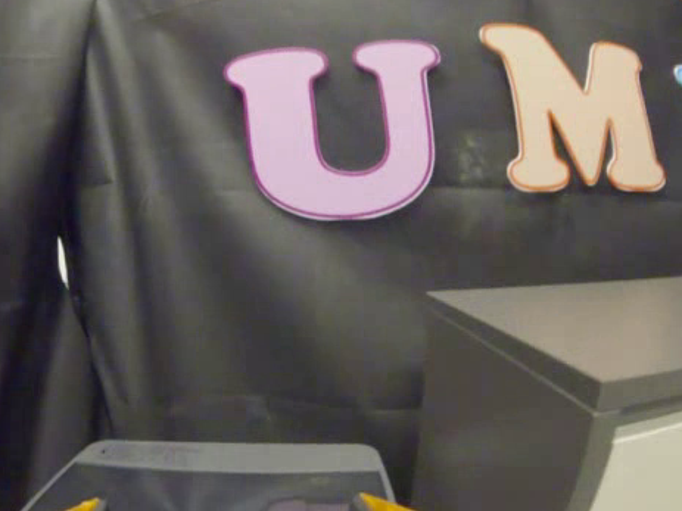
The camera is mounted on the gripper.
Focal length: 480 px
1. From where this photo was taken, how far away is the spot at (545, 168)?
The spot at (545, 168) sits about 0.613 m away.
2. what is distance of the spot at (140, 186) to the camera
About 0.575 m.
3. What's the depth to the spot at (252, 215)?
Looks like 0.585 m.
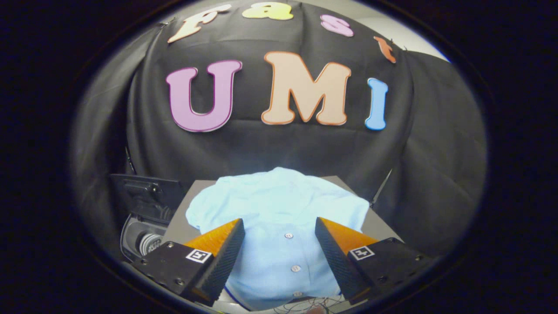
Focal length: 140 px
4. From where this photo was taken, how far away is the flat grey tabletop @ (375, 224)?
The flat grey tabletop @ (375, 224) sits about 0.199 m away.
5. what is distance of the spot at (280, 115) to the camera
About 0.467 m.
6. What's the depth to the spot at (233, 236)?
Looks like 0.105 m.
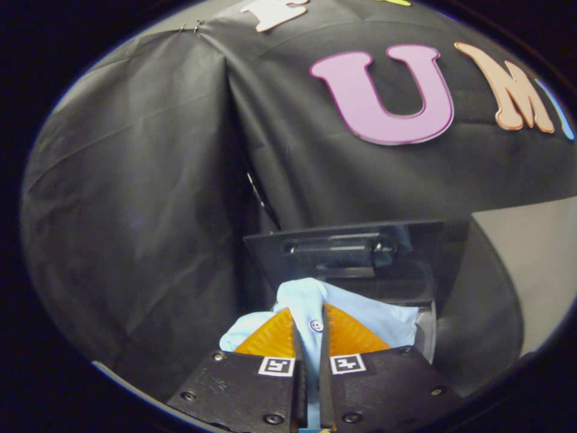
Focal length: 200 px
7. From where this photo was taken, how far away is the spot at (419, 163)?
The spot at (419, 163) sits about 0.313 m away.
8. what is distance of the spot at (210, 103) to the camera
About 0.353 m.
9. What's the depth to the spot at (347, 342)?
Looks like 0.080 m.
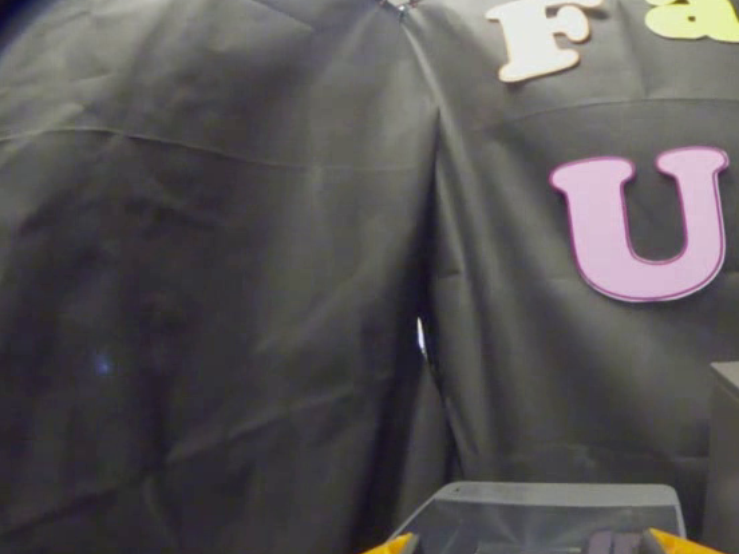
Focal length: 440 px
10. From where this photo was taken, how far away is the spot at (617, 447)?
The spot at (617, 447) sits about 0.523 m away.
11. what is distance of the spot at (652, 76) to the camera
About 0.579 m.
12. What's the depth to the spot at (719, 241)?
Looks like 0.486 m.
